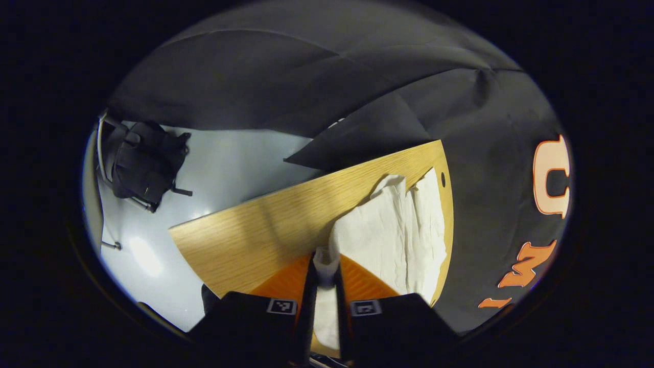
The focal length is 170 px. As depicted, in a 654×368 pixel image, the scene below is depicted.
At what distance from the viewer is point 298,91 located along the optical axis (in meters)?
0.45

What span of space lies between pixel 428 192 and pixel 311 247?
12.75 inches

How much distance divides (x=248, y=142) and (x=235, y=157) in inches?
4.61

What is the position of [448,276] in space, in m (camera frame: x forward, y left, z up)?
(0.623, -0.732, -0.610)

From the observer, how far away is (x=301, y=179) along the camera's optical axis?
0.96 metres

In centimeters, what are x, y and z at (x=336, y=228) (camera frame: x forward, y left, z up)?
(15.6, -1.0, -4.7)

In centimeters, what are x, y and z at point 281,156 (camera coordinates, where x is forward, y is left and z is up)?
(88.0, 24.8, 19.3)

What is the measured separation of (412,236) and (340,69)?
510 millimetres

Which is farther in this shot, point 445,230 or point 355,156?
point 355,156

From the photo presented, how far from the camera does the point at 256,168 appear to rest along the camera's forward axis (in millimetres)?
805

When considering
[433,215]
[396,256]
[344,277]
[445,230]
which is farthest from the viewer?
[445,230]

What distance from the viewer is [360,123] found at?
57.7cm

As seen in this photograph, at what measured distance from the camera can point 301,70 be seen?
0.35 meters

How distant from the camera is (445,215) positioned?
0.47 meters

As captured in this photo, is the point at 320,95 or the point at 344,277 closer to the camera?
the point at 344,277

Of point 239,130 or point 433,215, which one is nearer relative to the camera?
point 433,215

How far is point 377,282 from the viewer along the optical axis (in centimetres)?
8.5

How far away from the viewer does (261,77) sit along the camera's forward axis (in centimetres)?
35.2

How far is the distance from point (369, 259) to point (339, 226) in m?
0.07

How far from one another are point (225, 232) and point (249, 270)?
0.134 feet

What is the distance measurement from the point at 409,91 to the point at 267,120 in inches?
23.04

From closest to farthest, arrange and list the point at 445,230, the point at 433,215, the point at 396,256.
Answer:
the point at 396,256 < the point at 433,215 < the point at 445,230

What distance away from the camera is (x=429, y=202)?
334 millimetres
